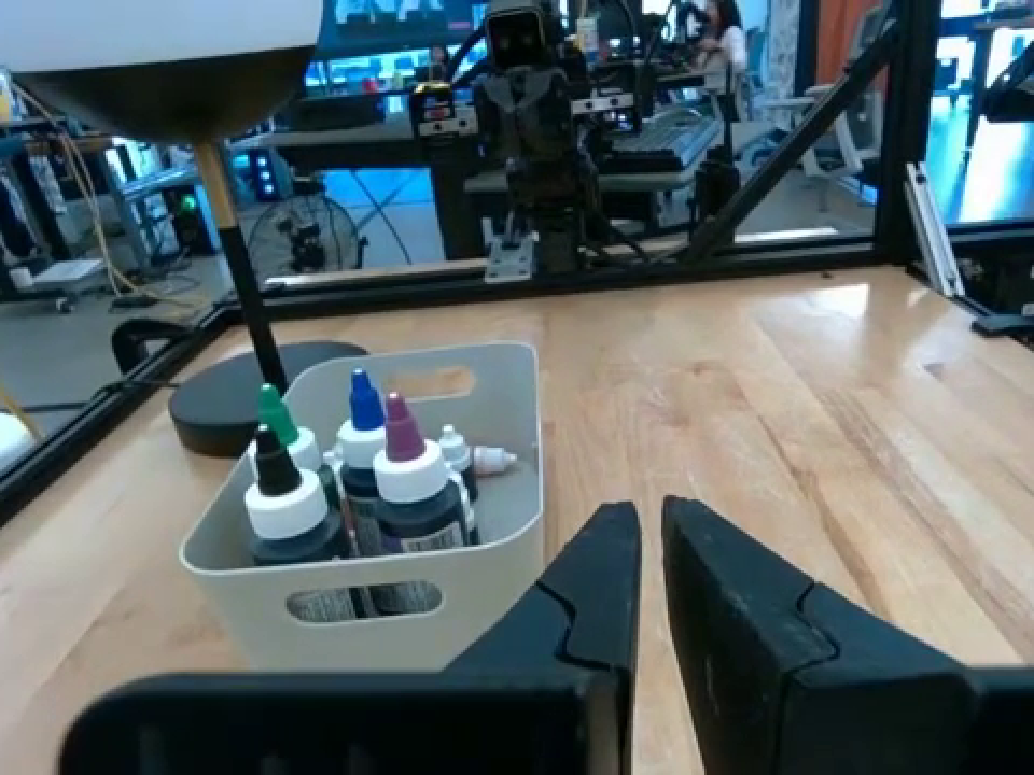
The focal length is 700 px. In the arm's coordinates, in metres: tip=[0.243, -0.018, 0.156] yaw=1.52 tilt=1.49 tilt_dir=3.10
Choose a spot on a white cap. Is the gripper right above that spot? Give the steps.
White cap: pixel (287, 515)
Spot straight below the gripper: below the image
Error right in the image ≈ -0.123 m
Error up in the image ≈ 0.123 m
Image right, in the arm's axes = (cos(yaw), sin(yaw)) = (cos(1.52), sin(1.52)) = (0.051, 0.999)
Image up, in the arm's axes = (-sin(yaw), cos(yaw)) = (-0.999, 0.051)
Move = error right · image right + error up · image up = -0.123 · (0.051, 0.999) + 0.123 · (-0.999, 0.051) = (-0.129, -0.117) m
Target = tip + move = (0.243, -0.018) + (-0.129, -0.117) = (0.114, -0.135) m
Length of the move = √((-0.129)² + (-0.117)²) = 0.174 m
Lined up (within 0.02 m)? 0.174 ≥ 0.02, so no
